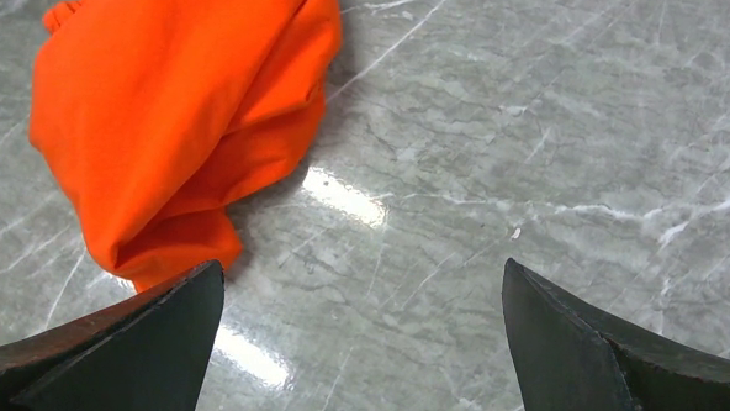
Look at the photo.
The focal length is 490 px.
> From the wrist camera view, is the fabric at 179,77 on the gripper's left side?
yes
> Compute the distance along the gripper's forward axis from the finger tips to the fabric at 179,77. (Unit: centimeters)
16.2
